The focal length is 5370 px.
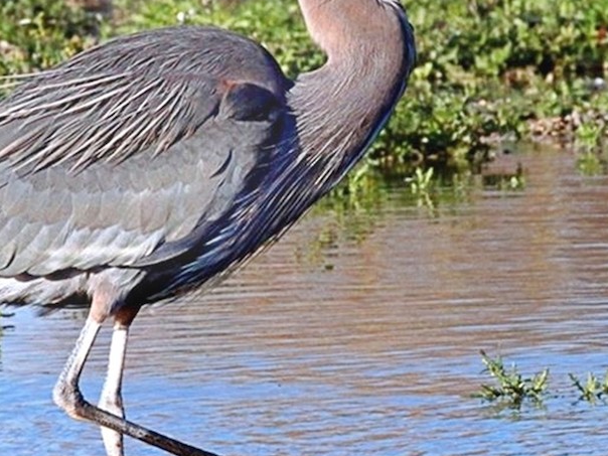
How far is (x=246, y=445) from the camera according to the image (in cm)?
1650

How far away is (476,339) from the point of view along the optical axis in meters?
18.9

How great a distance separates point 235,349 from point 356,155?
275cm

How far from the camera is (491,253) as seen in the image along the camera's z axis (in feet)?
71.6

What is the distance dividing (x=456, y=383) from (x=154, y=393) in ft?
3.43

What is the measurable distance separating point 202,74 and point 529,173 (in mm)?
9720

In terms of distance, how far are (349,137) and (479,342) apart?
271cm

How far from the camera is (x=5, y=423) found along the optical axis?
17304mm

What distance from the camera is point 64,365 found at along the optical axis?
18.0 metres

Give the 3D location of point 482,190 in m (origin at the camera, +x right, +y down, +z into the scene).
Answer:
(0.83, -0.17, 24.88)

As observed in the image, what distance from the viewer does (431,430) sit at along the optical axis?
54.2ft

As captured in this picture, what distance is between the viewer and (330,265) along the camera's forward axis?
22.0 m

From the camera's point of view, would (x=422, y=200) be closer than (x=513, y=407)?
No

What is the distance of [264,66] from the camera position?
1630cm

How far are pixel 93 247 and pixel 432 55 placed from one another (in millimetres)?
13228

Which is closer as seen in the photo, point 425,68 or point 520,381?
point 520,381

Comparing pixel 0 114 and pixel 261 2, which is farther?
pixel 261 2

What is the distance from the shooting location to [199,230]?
15.8 meters

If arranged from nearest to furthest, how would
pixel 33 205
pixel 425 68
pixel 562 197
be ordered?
1. pixel 33 205
2. pixel 562 197
3. pixel 425 68

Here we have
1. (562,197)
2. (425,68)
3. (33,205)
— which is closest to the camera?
(33,205)

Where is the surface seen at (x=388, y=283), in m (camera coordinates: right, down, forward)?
(0.33, 0.22, 21.03)

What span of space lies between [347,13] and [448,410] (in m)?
1.37

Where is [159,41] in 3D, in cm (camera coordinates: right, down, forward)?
(-44, -57, 1647)
